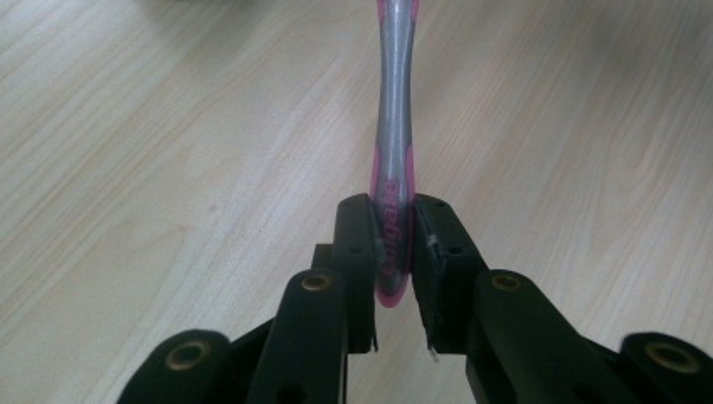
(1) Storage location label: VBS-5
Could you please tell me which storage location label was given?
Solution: The storage location label is VBS-5.
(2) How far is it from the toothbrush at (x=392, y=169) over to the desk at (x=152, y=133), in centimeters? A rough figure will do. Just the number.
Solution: 13
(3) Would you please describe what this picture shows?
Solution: A black gripper is holding the pink and grey handle of a toothbrush above a light wood-grain surface.
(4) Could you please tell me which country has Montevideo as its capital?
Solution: Uruguay
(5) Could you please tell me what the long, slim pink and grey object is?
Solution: A toothbrush
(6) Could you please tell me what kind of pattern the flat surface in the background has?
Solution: It has a pale, streaky wood-grain pattern.
